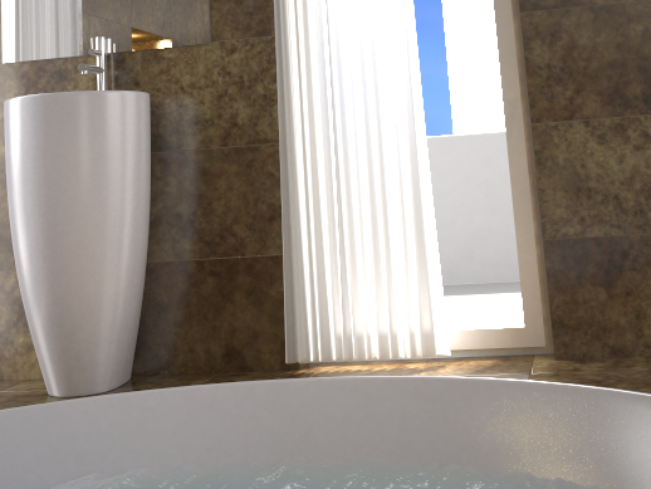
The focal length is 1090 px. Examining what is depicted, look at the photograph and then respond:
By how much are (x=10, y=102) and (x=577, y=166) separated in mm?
1779

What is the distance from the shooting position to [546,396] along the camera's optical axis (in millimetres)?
2041

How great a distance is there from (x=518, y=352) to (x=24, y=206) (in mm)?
1607

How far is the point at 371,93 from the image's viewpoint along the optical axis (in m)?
3.55

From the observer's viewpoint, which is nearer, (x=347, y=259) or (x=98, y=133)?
(x=98, y=133)

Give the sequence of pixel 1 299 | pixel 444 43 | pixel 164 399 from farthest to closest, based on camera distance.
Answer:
pixel 444 43, pixel 1 299, pixel 164 399

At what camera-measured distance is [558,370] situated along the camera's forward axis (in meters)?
3.34

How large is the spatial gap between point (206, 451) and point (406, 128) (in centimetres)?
154

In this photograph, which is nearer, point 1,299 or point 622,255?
point 622,255

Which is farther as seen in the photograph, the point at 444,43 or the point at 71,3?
the point at 444,43

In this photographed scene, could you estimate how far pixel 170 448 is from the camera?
222 centimetres

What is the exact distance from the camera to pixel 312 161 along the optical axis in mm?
3566

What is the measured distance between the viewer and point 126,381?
145 inches

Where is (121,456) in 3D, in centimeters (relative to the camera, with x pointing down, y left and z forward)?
(38, 38, 221)

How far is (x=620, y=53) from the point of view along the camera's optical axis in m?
3.37

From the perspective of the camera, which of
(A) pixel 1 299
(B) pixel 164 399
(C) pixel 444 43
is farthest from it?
(C) pixel 444 43

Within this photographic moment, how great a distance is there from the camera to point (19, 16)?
12.5ft

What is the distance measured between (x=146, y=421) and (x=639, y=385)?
142 cm

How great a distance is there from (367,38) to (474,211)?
2.67 meters

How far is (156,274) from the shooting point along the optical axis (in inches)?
148

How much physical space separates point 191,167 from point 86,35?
602mm

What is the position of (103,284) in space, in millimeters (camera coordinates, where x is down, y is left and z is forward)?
(110, 667, 3432)

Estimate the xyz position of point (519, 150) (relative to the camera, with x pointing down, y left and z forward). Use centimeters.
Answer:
(-30, -63, 357)
